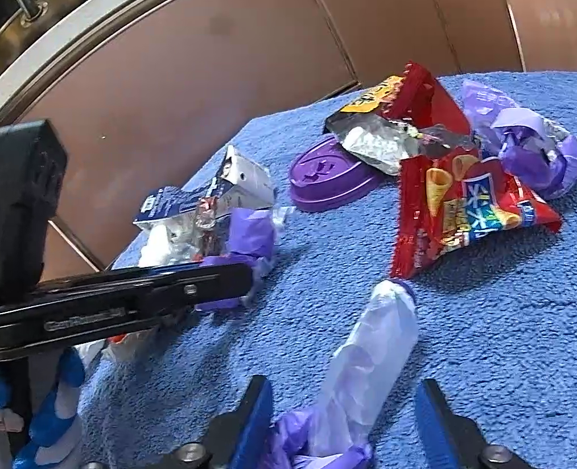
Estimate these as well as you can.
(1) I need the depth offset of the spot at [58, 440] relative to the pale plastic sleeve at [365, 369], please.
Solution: The gap is 2.3 cm.
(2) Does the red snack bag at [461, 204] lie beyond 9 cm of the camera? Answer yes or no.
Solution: Yes.
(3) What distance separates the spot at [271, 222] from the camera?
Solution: The spot at [271, 222] sits about 21.2 cm away.
